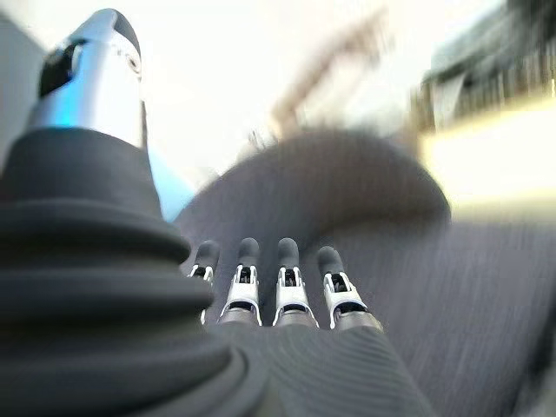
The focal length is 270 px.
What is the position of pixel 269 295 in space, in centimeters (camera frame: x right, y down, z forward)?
(3.6, 30.6, 81.8)

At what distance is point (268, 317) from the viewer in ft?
2.464

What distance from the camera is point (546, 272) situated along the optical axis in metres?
0.390

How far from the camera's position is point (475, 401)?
13.13 inches

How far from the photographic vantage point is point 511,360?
0.350 meters

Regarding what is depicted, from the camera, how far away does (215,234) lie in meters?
0.822

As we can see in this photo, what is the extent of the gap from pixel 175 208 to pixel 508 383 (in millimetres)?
876

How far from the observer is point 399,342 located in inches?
16.98

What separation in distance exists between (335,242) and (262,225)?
224 mm

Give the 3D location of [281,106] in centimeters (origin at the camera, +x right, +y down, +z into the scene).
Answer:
(18.7, -68.7, 210.0)

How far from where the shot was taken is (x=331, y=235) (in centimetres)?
82.3

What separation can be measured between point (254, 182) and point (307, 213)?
0.196 meters

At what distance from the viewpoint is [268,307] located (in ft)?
2.591

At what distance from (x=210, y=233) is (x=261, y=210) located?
174 millimetres

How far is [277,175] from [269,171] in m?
0.029

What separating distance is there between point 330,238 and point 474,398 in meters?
0.498

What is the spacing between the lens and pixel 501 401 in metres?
0.333

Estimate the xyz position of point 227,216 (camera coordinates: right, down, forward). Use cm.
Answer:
(-9.8, 7.1, 85.5)
